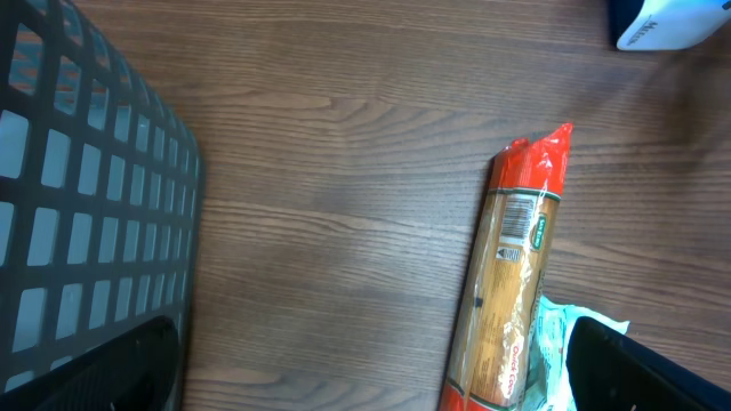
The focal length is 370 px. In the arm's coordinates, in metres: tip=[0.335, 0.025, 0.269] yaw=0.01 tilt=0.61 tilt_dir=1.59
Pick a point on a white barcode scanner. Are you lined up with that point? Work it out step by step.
White barcode scanner: pixel (653, 24)
Where the gripper would land if lowered vertically: (365, 283)
Gap right in the image ~ 0.276 m
Gap up in the image ~ 0.250 m
Image right, in the arm's axes = (cos(yaw), sin(yaw)) = (cos(0.01), sin(0.01)) = (1.000, 0.010)
Image up, in the arm's axes = (-sin(yaw), cos(yaw)) = (-0.010, 1.000)
Move = gap right * image right + gap up * image up = 0.276 * (1.000, 0.010) + 0.250 * (-0.010, 1.000) = (0.274, 0.253) m
New position = tip + move = (0.335, 0.025) + (0.274, 0.253) = (0.609, 0.278) m
Length of the move = sqrt(0.274**2 + 0.253**2) = 0.373 m
Lined up (within 0.02 m)? 0.373 >= 0.02, so no
